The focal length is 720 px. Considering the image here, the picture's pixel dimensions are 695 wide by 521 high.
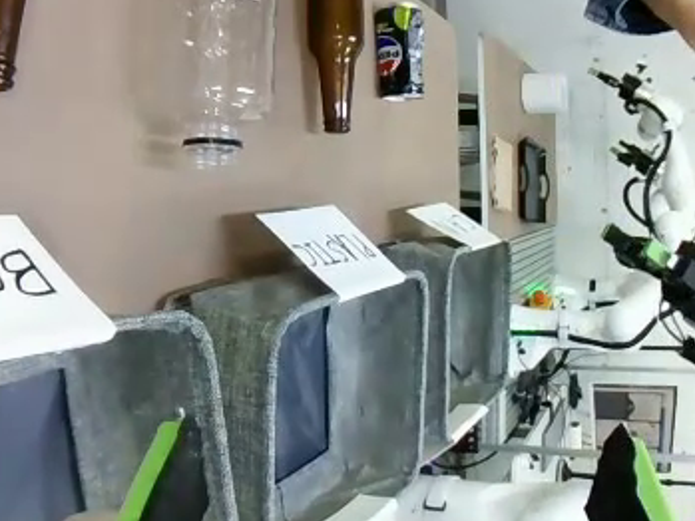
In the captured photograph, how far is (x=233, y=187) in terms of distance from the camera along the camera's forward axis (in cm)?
58.0

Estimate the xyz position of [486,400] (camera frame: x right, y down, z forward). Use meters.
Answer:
(0.187, 0.188, 0.946)

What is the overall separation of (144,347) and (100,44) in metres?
0.198

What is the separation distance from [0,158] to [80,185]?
0.213 ft

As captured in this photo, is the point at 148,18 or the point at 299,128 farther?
the point at 299,128

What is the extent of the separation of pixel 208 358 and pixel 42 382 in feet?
0.342

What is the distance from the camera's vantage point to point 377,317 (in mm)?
718

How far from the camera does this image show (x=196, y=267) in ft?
1.762

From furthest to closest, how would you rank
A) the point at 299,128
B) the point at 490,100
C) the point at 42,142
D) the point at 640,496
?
the point at 490,100 > the point at 299,128 > the point at 42,142 > the point at 640,496

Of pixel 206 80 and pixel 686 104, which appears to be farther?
pixel 686 104

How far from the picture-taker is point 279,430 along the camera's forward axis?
631mm

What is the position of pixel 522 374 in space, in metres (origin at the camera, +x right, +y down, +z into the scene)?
(0.580, 0.378, 2.323)

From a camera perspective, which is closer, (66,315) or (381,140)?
(66,315)

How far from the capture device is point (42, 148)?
40.1 cm

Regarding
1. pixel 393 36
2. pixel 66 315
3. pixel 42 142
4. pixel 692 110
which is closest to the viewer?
pixel 66 315

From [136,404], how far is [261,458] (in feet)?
0.295

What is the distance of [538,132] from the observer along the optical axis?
8.580 ft

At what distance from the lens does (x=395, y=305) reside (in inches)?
27.93

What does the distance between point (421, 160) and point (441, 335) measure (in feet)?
0.931

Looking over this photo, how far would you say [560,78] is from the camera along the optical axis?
7.935ft

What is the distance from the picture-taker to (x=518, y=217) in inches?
91.13

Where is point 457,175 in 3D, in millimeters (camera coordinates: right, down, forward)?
(168, -130, 1093)

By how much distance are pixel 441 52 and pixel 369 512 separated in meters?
0.684
